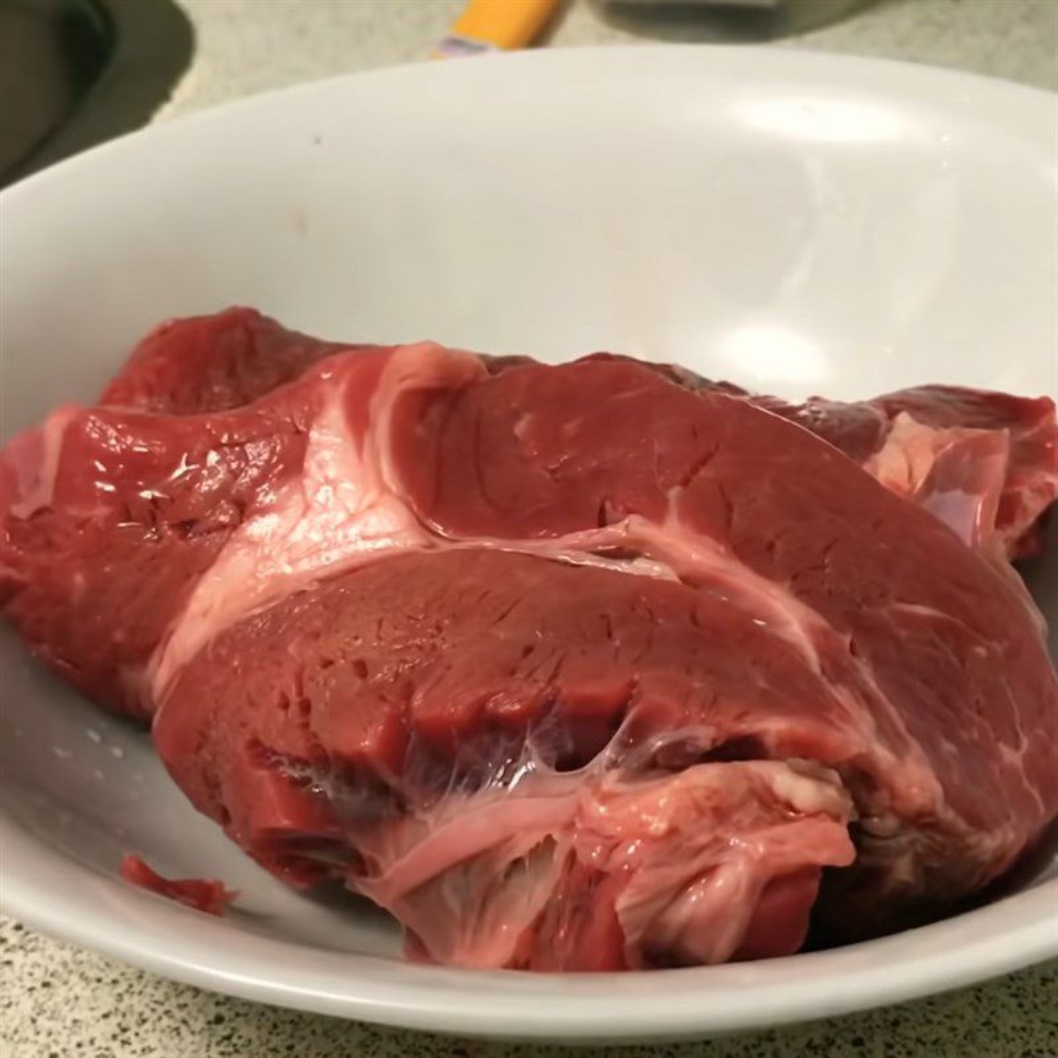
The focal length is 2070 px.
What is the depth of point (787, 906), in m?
0.38
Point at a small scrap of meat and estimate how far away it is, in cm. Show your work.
Pixel: (179, 886)
Edge pixels: (121, 868), (230, 903)
Size in pixels = √((230 − 121)² + (903 − 868)²) = 114 px
True size ≈ 2.4 cm
Depth = focal length × true size ÷ size in pixels = 2070 × 2.4 ÷ 114 = 43.6 cm
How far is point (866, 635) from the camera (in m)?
0.41
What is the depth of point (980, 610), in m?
0.43
